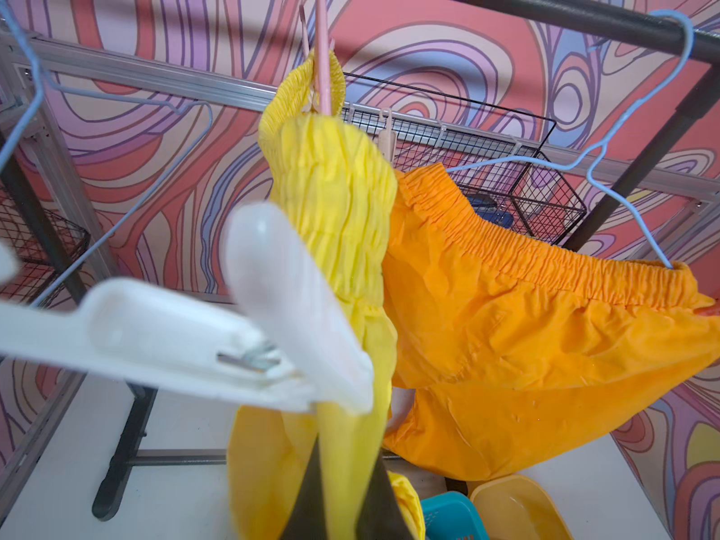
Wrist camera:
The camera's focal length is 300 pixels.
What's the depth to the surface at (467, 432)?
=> ~508 millimeters
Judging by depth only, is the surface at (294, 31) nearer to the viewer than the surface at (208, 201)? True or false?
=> true
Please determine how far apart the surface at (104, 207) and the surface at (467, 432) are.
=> ~765 millimeters
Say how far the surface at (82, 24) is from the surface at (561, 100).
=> ~726 millimeters
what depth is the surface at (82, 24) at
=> ~377 millimeters
